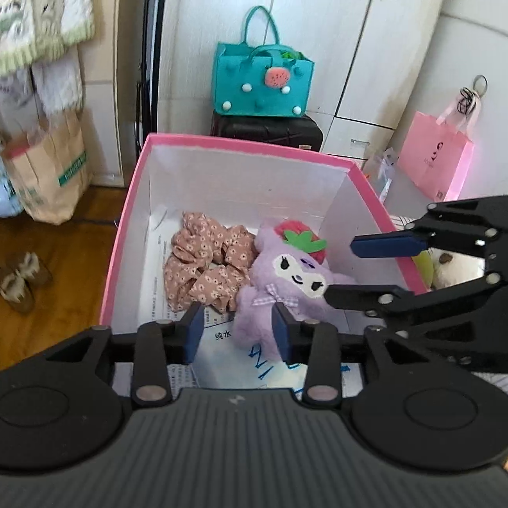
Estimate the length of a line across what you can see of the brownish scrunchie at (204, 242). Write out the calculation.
Physical size ≈ 7.7 cm
Edges: (169, 256), (249, 279)
Size in pixels = √((249 − 169)² + (279 − 256)²) = 83 px
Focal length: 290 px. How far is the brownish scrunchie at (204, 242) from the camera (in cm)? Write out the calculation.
Distance from the camera = focal length × physical size / size in pixels = 290 × 7.7 / 83 = 26.9 cm
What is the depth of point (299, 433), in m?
0.048
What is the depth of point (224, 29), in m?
0.764
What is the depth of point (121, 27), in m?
0.798
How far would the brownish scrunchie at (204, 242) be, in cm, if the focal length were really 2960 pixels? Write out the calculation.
Distance from the camera = focal length × physical size / size in pixels = 2960 × 7.7 / 83 = 274.6 cm
